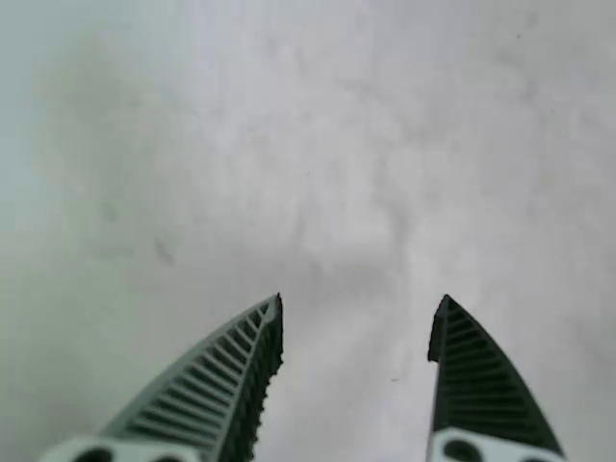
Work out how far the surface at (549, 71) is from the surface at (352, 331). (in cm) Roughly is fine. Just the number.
10
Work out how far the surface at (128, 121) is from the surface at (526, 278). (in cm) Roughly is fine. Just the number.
13
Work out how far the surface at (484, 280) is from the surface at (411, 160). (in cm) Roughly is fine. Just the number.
4
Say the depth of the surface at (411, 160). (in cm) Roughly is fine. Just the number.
13
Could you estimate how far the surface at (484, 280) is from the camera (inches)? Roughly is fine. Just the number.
5
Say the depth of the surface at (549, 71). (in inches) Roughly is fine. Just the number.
5
